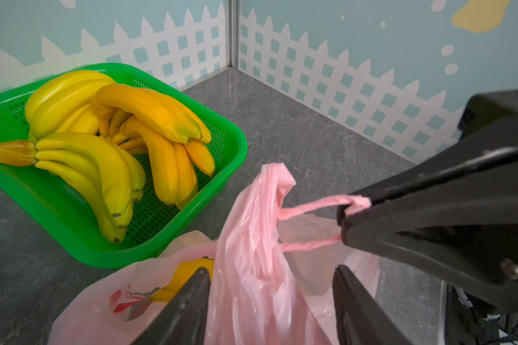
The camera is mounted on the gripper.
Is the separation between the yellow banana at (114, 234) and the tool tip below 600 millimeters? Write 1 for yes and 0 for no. 1
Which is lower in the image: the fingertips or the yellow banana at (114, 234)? The fingertips are lower in the image.
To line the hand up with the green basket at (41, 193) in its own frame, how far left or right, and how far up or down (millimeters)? Go 290 millimeters left and 49 millimeters down.
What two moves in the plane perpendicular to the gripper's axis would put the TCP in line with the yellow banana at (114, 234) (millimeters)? Shift 210 millimeters left and 103 millimeters down.
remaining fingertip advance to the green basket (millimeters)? That'd be 158 millimeters.
